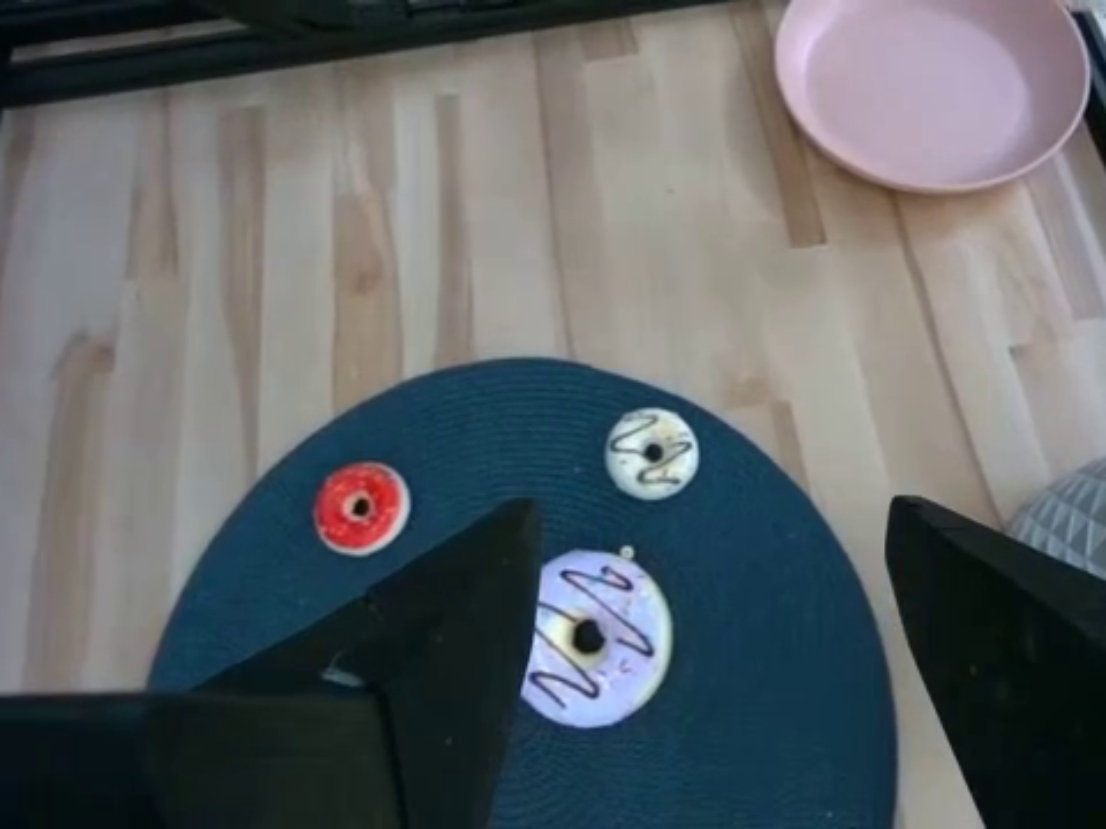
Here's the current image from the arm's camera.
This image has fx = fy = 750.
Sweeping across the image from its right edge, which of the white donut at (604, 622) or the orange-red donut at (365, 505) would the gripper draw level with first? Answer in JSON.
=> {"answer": "the white donut"}
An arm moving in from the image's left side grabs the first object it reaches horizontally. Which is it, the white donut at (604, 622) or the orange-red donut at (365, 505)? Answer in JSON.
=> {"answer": "the orange-red donut"}
